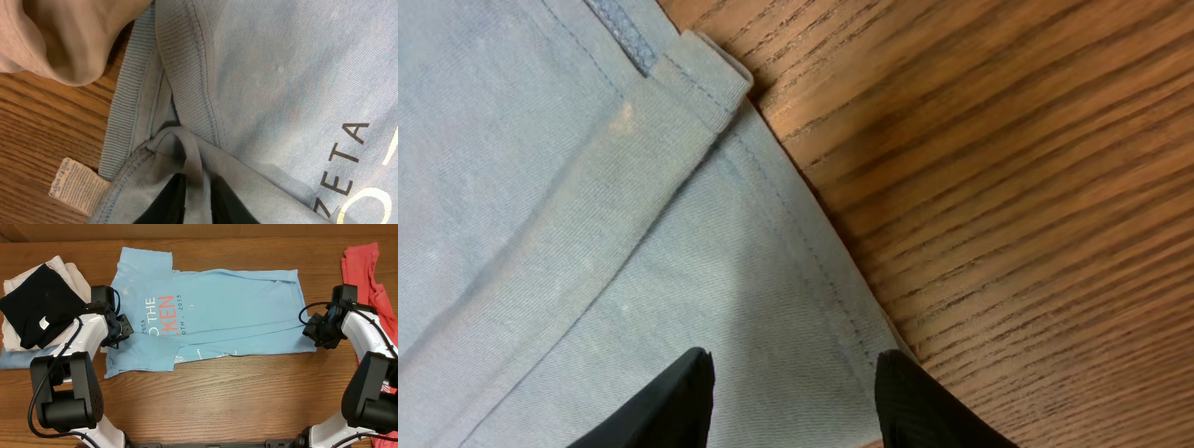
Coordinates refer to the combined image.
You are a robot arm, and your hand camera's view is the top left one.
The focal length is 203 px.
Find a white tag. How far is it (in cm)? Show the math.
Position in the image: (74, 186)
Edge pixels: (56, 174), (100, 199)
Size in pixels = √((100 − 56)² + (199 − 174)²) = 51 px
Real size ≈ 2.7 cm
Distance from the camera = focal length × real size ÷ size in pixels = 203 × 2.7 ÷ 51 = 10.7 cm
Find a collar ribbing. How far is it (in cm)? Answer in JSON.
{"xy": [127, 106], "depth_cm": 10.2}
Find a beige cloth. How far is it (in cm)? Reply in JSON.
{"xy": [62, 37], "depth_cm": 8.3}
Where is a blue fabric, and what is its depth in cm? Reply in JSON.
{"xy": [196, 168], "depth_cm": 9.5}
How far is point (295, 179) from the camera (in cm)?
11.5
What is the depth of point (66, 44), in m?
0.08
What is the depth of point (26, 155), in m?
0.11
